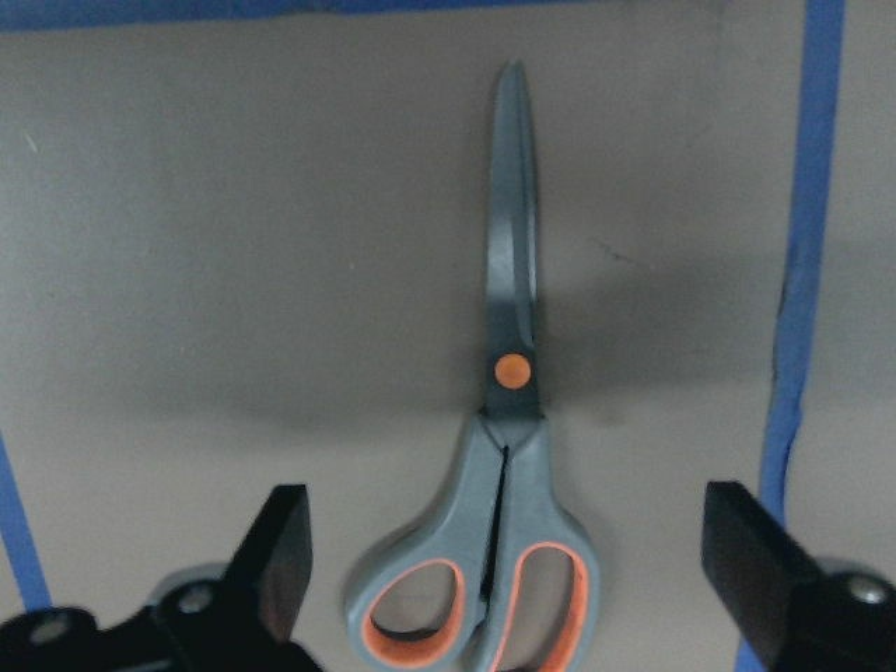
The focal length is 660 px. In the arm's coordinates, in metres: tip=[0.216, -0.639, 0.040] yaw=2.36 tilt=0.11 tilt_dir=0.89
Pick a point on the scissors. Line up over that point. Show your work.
Scissors: pixel (511, 370)
Going straight down, the gripper lands at: (499, 424)
Offset right in the image: about 0.003 m
Offset up in the image: about 0.018 m
Image right, in the arm's axes = (cos(yaw), sin(yaw)) = (cos(2.36), sin(2.36)) = (-0.710, 0.704)
Image up, in the arm's axes = (-sin(yaw), cos(yaw)) = (-0.704, -0.710)
Move = offset right * image right + offset up * image up = 0.003 * (-0.710, 0.704) + 0.018 * (-0.704, -0.710) = (-0.015, -0.011) m
Target = tip + move = (0.216, -0.639) + (-0.015, -0.011) = (0.201, -0.650) m
Length of the move = sqrt((-0.015)^2 + (-0.011)^2) = 0.019 m
Lined up before the move (within 0.02 m)? 0.019 < 0.02, so yes
